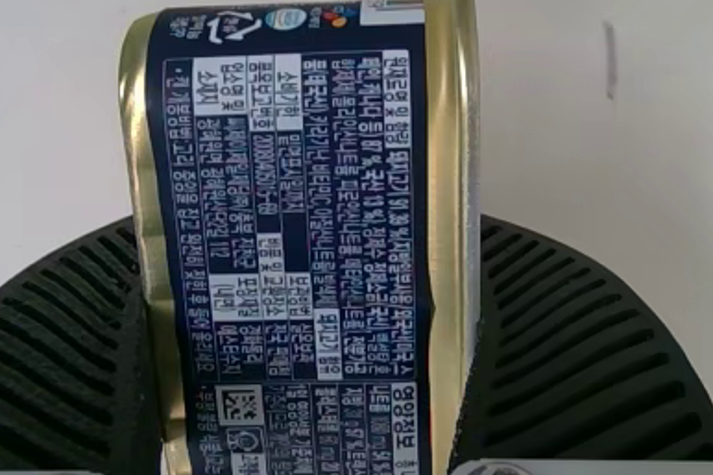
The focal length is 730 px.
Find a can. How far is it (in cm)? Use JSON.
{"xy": [300, 133], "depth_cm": 9.4}
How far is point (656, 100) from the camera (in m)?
0.229
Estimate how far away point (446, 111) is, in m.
0.093
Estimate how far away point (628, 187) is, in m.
0.233
